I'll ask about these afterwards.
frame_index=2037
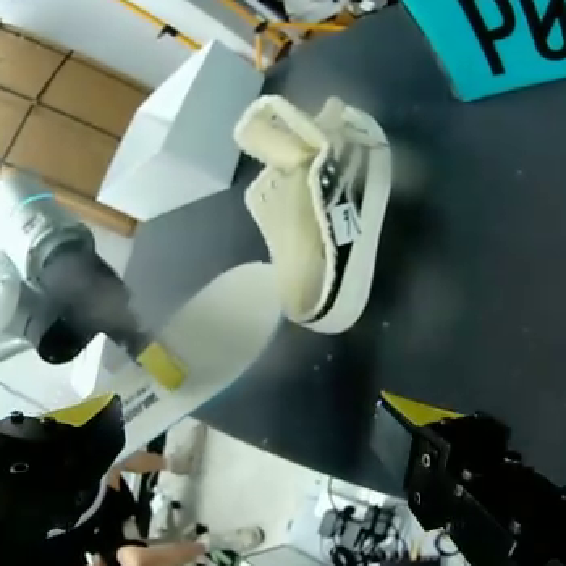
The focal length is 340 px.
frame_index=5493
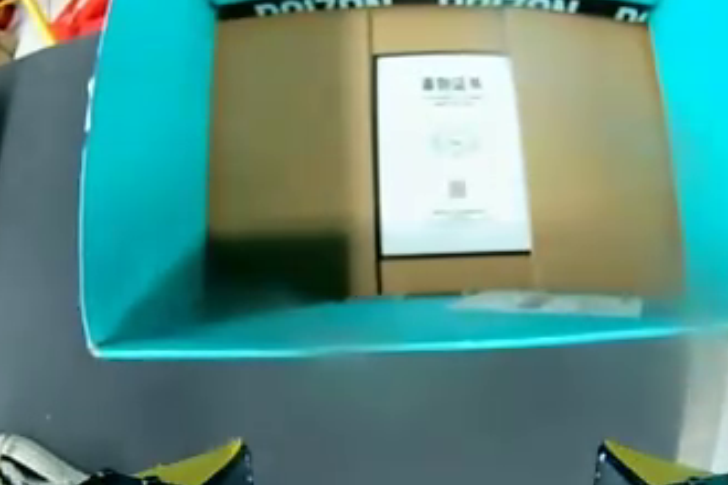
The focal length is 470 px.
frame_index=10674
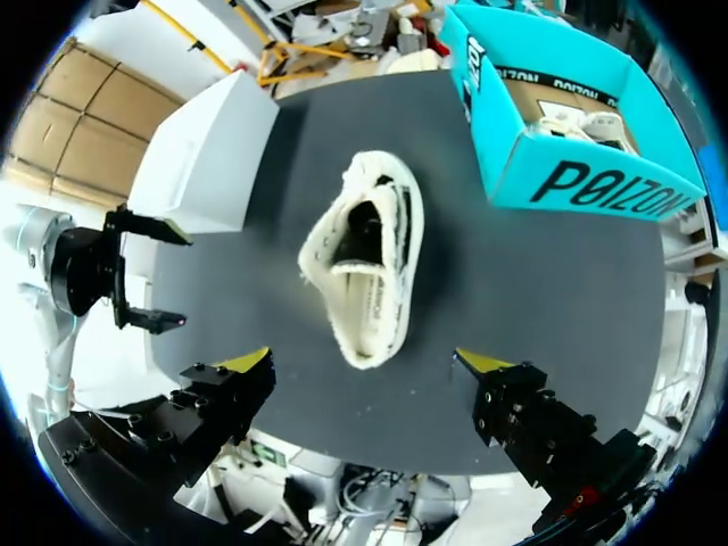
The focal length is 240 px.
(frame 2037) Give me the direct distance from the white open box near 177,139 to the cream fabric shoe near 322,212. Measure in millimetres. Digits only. 337
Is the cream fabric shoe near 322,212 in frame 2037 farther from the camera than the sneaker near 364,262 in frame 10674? yes
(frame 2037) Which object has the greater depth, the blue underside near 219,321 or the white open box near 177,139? white open box
